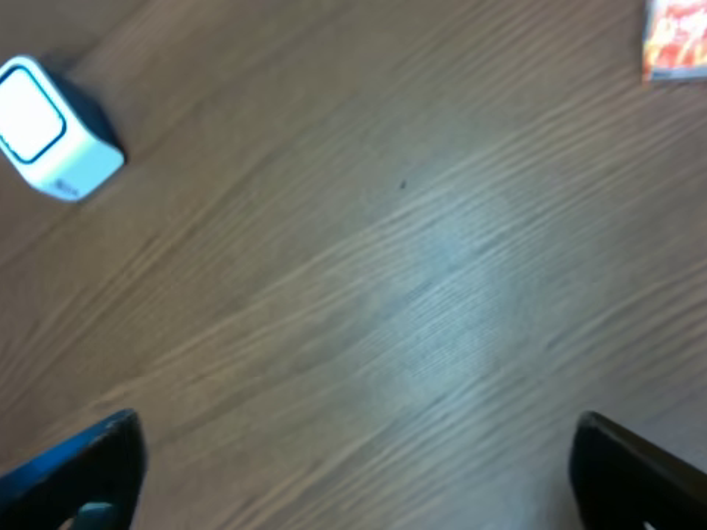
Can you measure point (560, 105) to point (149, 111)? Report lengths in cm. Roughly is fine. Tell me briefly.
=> I'd say 43 cm.
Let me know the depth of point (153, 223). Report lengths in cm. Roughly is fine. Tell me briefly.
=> I'd estimate 51 cm.
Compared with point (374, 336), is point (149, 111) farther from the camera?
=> Yes
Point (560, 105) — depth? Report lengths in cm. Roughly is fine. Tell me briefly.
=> Point (560, 105) sits about 40 cm away.
